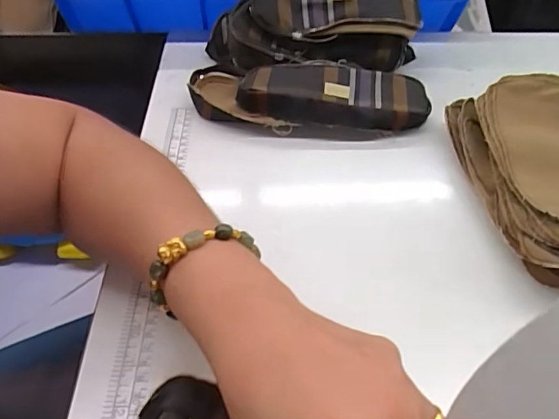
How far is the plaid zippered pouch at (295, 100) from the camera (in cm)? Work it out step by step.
Endpoints: (190, 94), (430, 100)
Physical span ≈ 24.3 cm
Span in pixels = √((430 − 190)² + (100 − 94)²) = 240 px
Focal length ≈ 480 px
Distance = focal length × physical span / span in pixels = 480 × 24.3 / 240 = 48.6 cm
